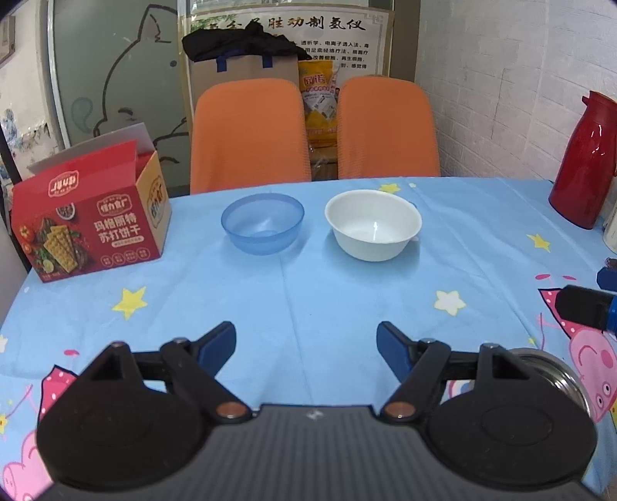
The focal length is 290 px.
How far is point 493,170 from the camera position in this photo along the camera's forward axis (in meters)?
0.813

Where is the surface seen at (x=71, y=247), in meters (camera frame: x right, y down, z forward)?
(-0.327, -0.012, 0.276)

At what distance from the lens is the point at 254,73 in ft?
3.003

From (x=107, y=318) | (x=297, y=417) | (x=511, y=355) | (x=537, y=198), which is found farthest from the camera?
(x=537, y=198)

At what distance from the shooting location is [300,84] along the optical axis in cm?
105.8

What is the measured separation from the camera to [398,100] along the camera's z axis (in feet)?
2.769

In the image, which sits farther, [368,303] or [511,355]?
[368,303]

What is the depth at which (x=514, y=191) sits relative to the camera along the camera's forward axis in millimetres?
507

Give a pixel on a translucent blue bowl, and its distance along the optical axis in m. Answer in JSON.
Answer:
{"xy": [262, 222], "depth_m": 0.388}

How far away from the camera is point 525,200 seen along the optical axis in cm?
48.4

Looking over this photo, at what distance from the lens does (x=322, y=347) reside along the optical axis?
0.821 ft

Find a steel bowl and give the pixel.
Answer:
(555,376)

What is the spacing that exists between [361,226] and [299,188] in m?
0.148

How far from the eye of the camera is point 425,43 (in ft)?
3.227

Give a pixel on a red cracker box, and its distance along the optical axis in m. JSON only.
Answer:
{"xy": [91, 216], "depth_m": 0.265}

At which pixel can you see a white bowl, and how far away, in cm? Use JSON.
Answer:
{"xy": [373, 224], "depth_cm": 38.1}

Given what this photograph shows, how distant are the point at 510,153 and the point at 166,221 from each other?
0.929 metres

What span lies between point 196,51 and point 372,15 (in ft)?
2.559

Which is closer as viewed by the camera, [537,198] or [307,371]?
[307,371]

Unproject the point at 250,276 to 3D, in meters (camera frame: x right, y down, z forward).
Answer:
(-0.075, 0.023, 0.316)

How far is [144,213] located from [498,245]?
47.6cm
